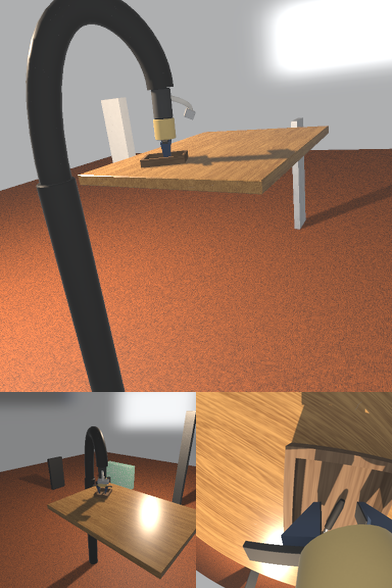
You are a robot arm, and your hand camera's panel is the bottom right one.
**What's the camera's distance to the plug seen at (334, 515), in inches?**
That's 4.7in.

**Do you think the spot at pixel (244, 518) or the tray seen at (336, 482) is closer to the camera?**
Should be the tray seen at (336, 482).

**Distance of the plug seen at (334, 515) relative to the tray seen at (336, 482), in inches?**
Close to 1.2in.

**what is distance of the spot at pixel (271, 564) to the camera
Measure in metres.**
Approximately 0.195m.

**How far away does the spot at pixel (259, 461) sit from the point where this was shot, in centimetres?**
12.0cm, roughly.

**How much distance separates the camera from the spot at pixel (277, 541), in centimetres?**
It's 16.4cm away.

